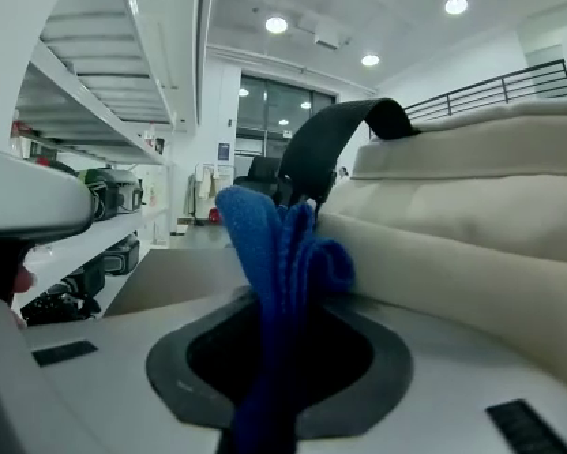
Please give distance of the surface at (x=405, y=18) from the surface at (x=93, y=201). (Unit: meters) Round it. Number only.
7.18

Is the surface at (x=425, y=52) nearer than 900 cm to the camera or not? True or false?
True

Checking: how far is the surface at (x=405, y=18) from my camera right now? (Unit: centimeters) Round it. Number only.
318

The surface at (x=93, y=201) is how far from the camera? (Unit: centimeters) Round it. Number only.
75

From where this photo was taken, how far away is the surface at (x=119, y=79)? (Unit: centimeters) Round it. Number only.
85

